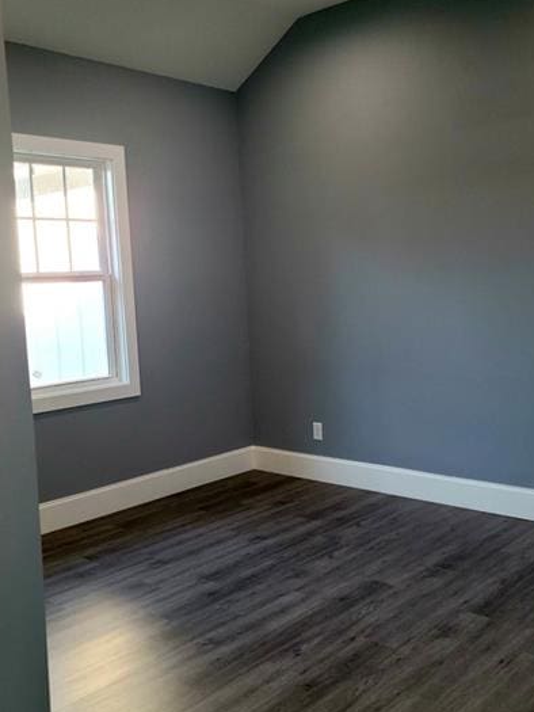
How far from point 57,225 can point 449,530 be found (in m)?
2.93

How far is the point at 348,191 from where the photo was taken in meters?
4.53

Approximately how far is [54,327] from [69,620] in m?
1.87

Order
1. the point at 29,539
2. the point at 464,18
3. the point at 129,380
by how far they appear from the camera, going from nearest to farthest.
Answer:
the point at 29,539, the point at 464,18, the point at 129,380

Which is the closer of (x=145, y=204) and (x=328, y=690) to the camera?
(x=328, y=690)

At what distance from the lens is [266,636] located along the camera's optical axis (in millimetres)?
2793

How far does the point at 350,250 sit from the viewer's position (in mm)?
4574

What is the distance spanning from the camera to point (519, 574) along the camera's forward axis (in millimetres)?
3201

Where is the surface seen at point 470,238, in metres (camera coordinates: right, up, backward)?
(1.19, 0.69, -3.99)

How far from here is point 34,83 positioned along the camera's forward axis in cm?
404

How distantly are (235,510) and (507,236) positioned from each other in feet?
7.62

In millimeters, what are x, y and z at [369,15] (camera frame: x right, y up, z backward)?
(642, 2135, -4267)

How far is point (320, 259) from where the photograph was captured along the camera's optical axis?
15.6ft

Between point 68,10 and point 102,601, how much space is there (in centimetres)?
311

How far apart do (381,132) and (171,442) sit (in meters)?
2.49

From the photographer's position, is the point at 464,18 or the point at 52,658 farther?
the point at 464,18

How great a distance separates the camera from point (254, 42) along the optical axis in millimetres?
4677

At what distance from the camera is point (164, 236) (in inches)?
186

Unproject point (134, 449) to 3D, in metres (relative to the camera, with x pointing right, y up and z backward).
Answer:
(-0.87, -0.61, -4.60)

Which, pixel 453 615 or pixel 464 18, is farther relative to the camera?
pixel 464 18

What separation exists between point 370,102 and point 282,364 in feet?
6.24

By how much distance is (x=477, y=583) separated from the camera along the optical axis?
3.13 meters

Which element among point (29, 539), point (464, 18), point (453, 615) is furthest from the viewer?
point (464, 18)
